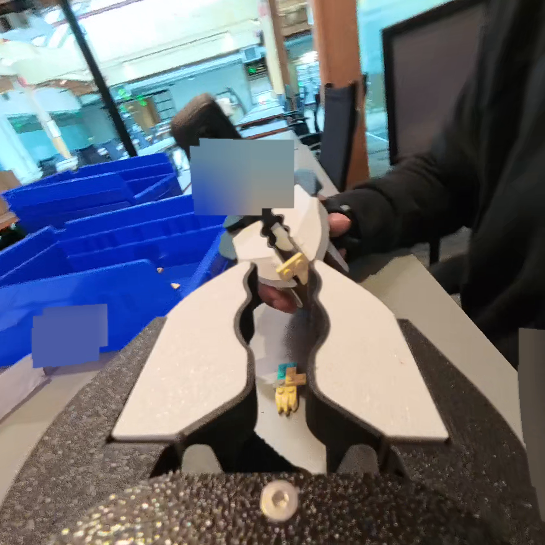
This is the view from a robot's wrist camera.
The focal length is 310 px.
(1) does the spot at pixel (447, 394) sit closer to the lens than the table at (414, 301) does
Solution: Yes
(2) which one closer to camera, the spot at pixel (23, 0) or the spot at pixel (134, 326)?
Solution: It looks like the spot at pixel (134, 326) is nearer.
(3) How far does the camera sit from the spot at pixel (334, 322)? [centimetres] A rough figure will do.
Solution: Estimated at 9 cm.
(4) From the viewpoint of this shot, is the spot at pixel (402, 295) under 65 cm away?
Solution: Yes
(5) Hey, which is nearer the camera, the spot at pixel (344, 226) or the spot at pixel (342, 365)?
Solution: The spot at pixel (342, 365) is nearer.
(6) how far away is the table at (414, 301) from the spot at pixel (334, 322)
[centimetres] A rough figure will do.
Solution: Around 23 cm, point to point.
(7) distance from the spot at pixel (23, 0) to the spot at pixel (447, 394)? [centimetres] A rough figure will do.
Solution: My estimate is 648 cm.
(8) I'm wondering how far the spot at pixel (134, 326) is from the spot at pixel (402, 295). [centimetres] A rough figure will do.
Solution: 27 cm
